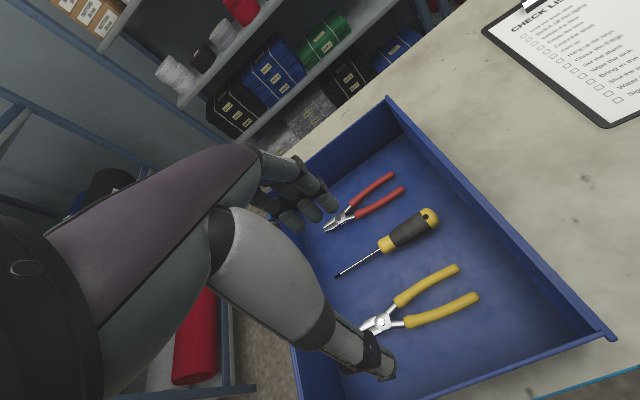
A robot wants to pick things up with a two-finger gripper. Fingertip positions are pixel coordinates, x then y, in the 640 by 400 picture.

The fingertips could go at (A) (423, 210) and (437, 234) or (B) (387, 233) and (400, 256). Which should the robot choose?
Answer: B

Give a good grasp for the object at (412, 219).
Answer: [[390, 229], [418, 251]]

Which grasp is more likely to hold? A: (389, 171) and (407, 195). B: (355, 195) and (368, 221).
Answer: B

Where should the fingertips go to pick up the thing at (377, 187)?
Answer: [[352, 193], [371, 225]]

